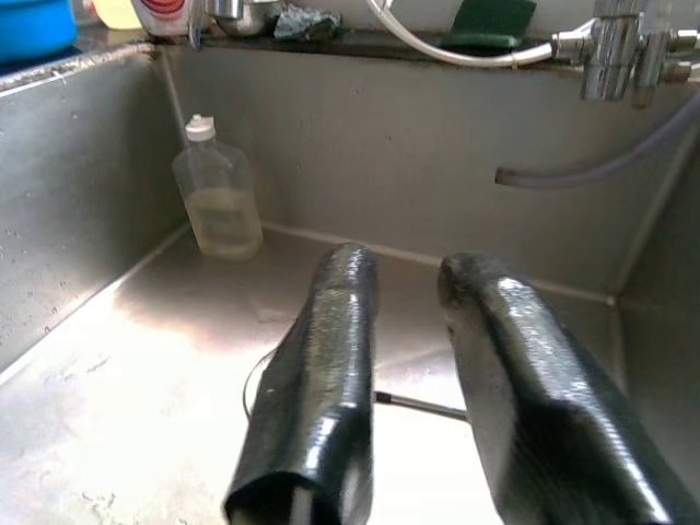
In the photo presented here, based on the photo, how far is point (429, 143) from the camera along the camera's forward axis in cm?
43.5

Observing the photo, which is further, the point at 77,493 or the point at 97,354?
the point at 97,354

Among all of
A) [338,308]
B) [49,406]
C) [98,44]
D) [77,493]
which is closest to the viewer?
[338,308]

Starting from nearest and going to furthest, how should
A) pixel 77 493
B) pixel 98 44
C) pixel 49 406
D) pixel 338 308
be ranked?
pixel 338 308 → pixel 77 493 → pixel 49 406 → pixel 98 44

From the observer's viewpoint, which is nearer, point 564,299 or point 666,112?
point 666,112

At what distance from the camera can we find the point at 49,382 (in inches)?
15.54

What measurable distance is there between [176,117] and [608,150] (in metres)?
0.456

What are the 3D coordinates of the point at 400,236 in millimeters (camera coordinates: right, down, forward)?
(55, -25, 514)

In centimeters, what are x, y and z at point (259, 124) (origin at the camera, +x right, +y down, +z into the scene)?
(-10.7, -15.2, 49.7)

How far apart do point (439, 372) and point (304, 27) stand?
34.4 centimetres

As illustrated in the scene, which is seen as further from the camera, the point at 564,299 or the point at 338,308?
the point at 564,299

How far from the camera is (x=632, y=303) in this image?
386mm

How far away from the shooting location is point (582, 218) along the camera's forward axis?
0.415 metres

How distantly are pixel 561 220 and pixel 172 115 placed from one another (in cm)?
44.2

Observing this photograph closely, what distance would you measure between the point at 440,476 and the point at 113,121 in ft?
1.466

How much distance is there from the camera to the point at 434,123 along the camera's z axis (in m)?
0.421

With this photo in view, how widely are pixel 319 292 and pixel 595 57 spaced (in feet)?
0.800

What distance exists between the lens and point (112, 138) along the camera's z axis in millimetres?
444

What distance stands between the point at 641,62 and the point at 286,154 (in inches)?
14.15

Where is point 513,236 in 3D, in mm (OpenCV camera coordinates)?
(166, -22, 456)

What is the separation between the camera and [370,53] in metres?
0.398

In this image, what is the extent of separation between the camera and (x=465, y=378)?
0.270ft

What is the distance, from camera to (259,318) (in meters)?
0.460
